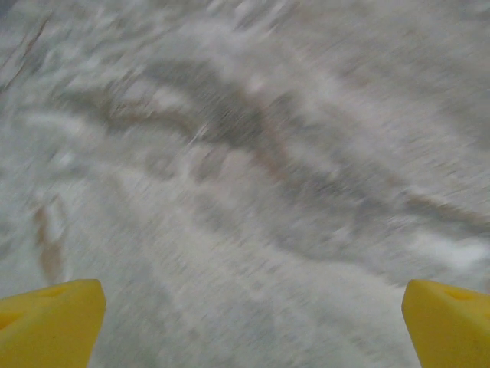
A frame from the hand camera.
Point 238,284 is 0.0 cm above the countertop.
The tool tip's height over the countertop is 4.1 cm.
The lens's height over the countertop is 14.0 cm.
